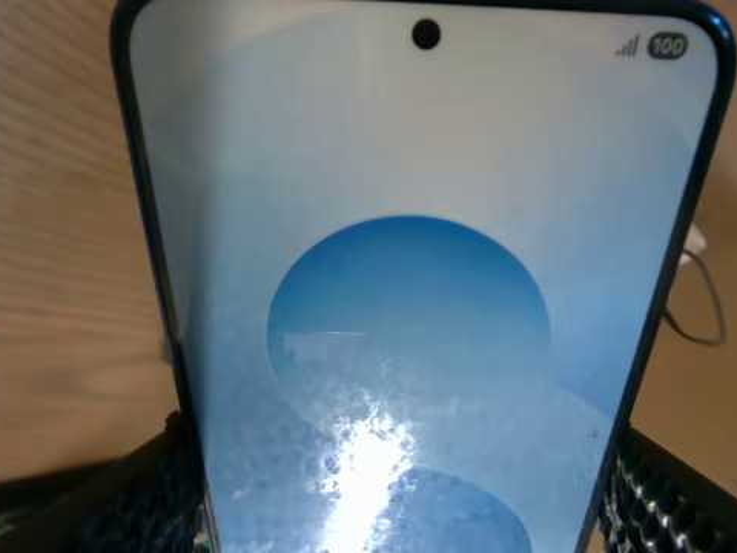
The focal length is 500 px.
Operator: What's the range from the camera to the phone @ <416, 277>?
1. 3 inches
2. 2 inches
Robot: 1
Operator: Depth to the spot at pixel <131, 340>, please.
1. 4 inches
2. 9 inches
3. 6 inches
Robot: 2
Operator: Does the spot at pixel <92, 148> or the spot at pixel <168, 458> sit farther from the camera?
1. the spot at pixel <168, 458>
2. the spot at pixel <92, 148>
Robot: 2
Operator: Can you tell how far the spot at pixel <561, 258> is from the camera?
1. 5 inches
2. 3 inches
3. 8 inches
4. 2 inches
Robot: 2
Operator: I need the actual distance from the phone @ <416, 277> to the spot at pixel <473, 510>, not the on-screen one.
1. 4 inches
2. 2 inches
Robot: 2
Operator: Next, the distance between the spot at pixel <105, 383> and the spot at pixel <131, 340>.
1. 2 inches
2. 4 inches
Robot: 1
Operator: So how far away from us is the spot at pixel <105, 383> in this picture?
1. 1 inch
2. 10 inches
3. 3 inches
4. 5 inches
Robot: 2
